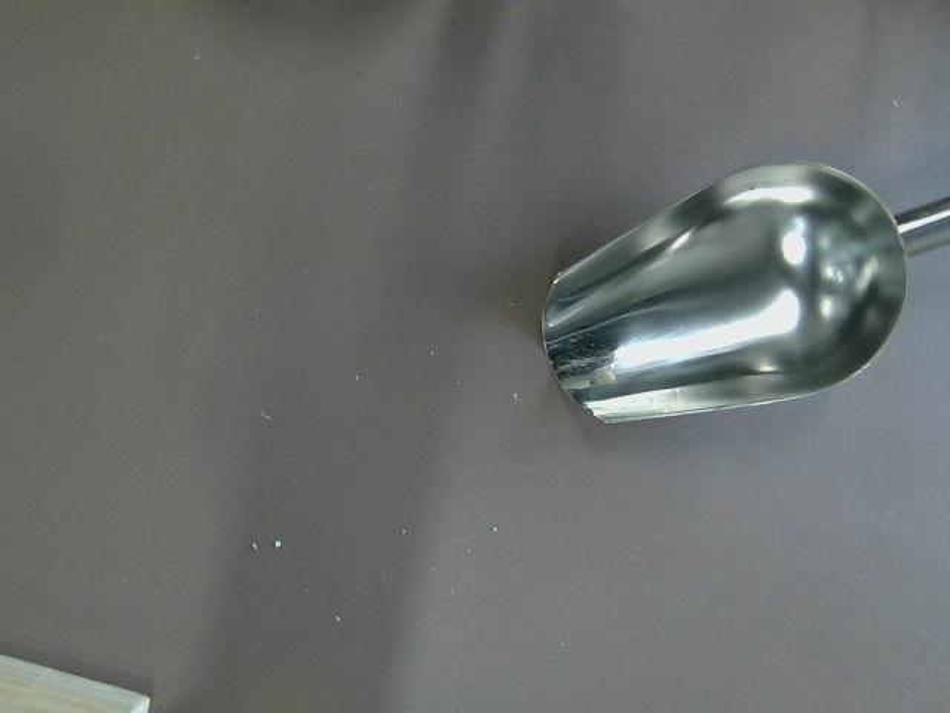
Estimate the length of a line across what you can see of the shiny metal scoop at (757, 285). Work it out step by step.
Real size ≈ 15.0 cm
Edges: (543, 313), (905, 266)
Apparent size = √((905 − 543)² + (313 − 266)²) = 365 px
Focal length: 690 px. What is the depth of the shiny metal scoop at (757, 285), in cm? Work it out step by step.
Depth = focal length × real size / apparent size = 690 × 15.0 / 365 = 28.4 cm
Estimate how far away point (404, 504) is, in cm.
32.1
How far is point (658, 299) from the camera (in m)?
0.300
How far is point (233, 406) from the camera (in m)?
0.324
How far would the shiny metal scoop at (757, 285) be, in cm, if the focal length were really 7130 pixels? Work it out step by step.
Depth = focal length × real size / apparent size = 7130 × 15.0 / 365 = 293.0 cm
